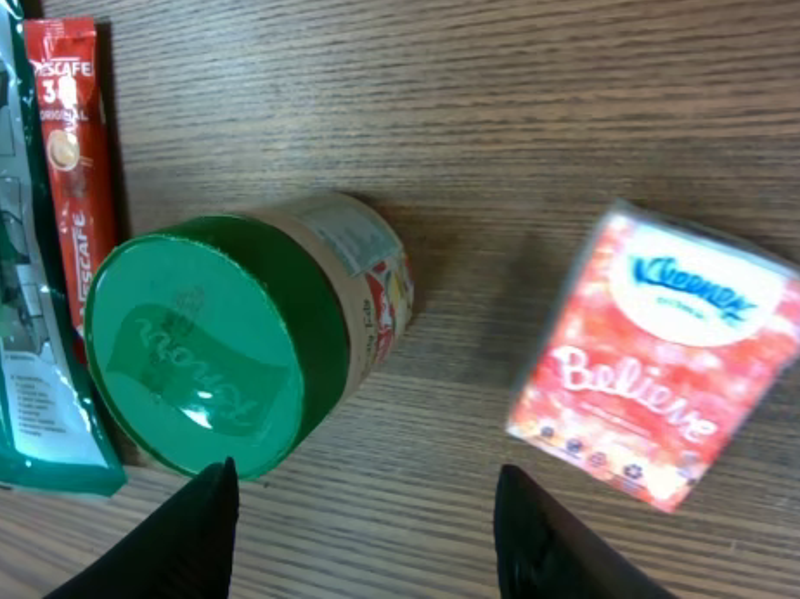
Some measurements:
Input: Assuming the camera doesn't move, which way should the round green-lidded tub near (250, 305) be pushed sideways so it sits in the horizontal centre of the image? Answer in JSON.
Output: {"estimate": "right"}
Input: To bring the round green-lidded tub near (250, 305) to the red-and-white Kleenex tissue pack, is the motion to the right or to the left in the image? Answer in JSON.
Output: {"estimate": "right"}
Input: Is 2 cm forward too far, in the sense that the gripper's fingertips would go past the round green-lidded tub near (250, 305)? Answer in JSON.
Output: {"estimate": false}
